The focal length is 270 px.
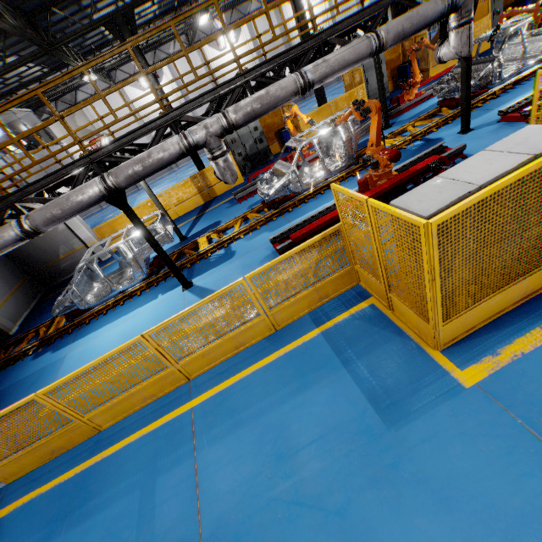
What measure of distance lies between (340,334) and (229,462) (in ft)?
8.75

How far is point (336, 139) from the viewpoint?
10.3 meters

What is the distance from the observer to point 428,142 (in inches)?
368

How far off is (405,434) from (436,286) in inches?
74.3

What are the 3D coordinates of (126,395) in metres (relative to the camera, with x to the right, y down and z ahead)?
(-2.74, 2.35, 5.14)

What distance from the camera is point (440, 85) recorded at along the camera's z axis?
412 inches

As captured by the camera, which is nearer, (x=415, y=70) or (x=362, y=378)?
(x=362, y=378)

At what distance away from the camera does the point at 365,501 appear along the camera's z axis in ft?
10.0

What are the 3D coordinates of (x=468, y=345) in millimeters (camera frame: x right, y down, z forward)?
(2830, 1061, 3879)

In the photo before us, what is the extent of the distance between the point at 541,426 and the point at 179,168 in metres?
30.3

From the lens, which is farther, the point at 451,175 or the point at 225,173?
the point at 225,173

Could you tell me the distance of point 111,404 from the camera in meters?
5.14

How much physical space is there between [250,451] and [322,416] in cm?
118

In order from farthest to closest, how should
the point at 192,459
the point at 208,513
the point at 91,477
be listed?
the point at 91,477
the point at 192,459
the point at 208,513

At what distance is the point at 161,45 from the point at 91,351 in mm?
27072

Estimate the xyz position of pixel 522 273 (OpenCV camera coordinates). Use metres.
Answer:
(3.44, 0.03, 3.71)

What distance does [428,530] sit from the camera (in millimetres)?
2713

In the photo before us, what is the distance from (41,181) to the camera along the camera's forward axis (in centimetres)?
606

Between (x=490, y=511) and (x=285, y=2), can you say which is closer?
(x=490, y=511)

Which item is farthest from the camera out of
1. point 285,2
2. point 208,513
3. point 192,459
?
point 285,2

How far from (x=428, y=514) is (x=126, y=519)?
4036 mm

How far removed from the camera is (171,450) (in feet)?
14.7

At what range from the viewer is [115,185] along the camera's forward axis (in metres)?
6.03
